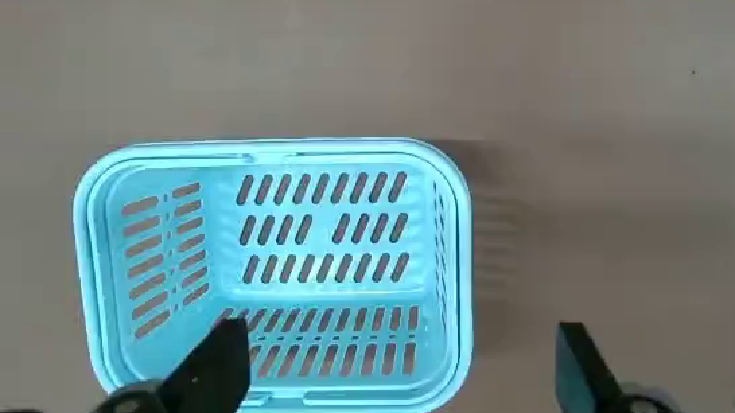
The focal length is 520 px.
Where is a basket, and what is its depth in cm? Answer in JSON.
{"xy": [451, 234], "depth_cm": 42.8}
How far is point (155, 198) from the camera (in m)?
0.512
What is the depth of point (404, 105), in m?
0.583
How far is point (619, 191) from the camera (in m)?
0.590
